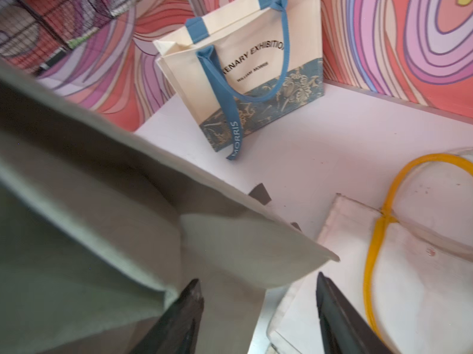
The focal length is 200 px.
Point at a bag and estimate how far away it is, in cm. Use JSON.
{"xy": [239, 87], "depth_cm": 47.6}
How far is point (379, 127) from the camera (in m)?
0.475
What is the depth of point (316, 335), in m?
0.292
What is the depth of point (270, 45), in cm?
43.7
